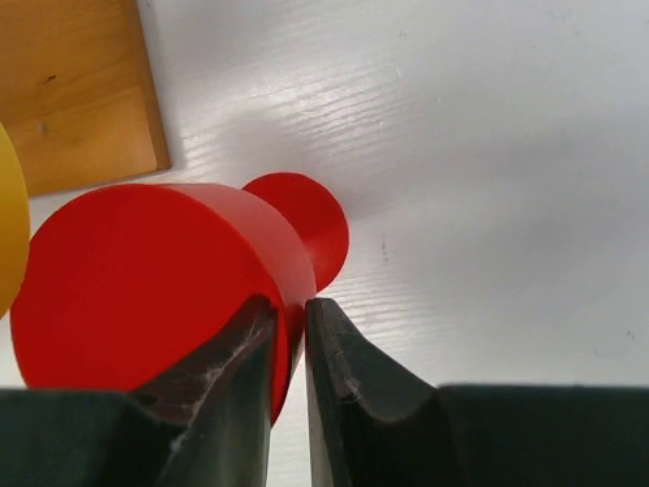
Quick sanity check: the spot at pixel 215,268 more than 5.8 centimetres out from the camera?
yes
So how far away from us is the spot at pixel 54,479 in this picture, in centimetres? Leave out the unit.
3.0
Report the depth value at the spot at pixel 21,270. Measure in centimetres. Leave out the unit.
13.0
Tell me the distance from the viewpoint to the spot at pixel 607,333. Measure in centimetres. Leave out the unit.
28.2
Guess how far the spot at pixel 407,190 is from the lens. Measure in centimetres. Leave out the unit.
28.3
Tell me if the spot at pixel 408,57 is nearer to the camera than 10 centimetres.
no
